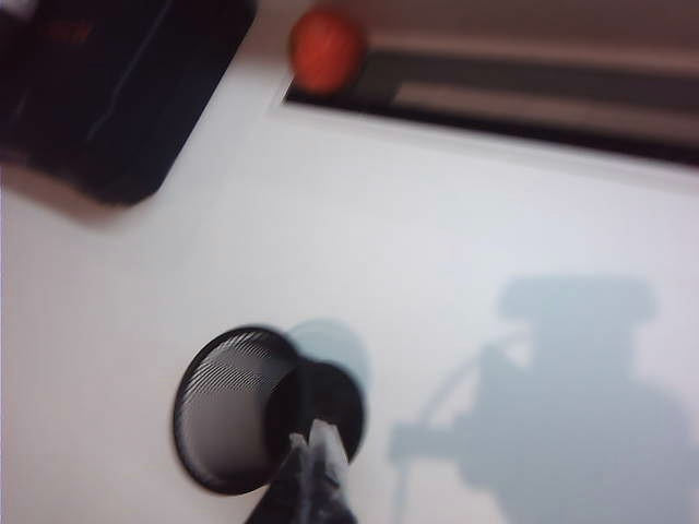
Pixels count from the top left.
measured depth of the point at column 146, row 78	474 millimeters
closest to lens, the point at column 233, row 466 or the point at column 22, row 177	the point at column 233, row 466
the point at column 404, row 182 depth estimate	407 millimeters
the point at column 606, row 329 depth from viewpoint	311 millimeters
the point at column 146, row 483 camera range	398 millimeters
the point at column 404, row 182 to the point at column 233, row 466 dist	245 millimeters
